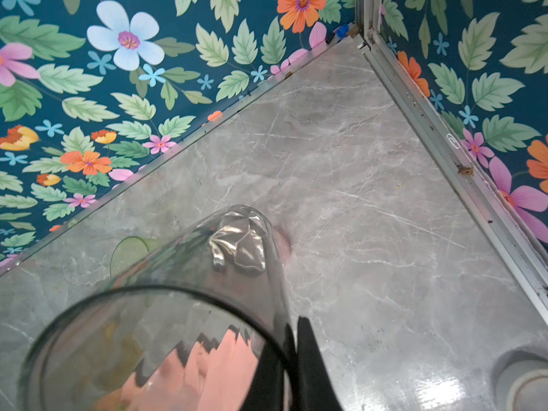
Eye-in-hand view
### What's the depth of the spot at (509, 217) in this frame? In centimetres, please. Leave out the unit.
31.7

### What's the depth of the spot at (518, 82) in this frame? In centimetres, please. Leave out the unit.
22.2

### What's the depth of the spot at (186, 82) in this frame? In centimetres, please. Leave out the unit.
41.3

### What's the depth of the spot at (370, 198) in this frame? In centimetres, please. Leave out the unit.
34.7

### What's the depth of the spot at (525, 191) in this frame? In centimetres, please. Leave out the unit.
28.4

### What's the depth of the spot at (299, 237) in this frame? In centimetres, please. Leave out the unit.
37.9

